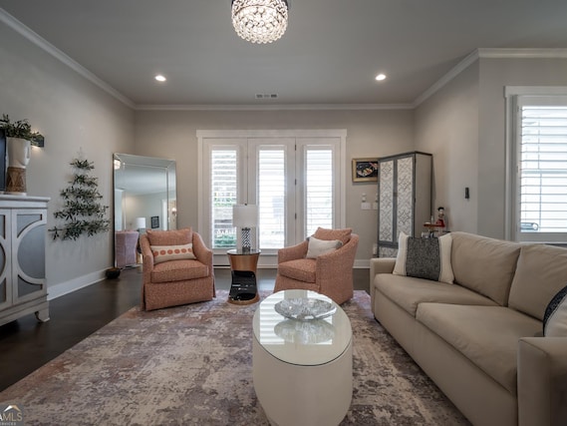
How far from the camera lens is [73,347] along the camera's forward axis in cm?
202

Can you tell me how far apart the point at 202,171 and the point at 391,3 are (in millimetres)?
3615

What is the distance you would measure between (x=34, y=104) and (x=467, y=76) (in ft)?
17.1

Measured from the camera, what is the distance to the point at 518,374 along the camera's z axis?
103cm

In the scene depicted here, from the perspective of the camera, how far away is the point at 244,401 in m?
1.47

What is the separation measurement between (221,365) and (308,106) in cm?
428

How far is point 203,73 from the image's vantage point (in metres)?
3.57

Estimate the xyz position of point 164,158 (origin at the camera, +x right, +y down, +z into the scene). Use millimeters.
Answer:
(-2196, -1015, 4768)

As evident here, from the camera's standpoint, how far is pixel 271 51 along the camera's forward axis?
3.10m

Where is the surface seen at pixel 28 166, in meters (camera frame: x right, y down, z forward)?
(-2.81, -0.52, 2.81)

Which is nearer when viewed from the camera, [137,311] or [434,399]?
[434,399]

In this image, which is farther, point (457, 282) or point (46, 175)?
point (46, 175)

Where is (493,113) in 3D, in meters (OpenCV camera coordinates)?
(2.53, -1.20, 3.19)

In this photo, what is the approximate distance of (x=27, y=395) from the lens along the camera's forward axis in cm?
148

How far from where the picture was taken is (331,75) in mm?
3686

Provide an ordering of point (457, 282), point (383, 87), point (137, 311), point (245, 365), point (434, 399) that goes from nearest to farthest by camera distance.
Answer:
1. point (434, 399)
2. point (245, 365)
3. point (457, 282)
4. point (137, 311)
5. point (383, 87)

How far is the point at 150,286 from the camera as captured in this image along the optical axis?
271cm

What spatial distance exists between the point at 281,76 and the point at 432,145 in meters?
2.61

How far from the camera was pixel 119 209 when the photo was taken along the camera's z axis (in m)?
4.18

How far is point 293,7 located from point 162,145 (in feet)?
11.1

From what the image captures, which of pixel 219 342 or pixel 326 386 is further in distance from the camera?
pixel 219 342

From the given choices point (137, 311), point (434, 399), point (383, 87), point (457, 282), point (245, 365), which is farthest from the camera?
point (383, 87)

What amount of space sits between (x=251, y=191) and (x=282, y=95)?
5.60 ft
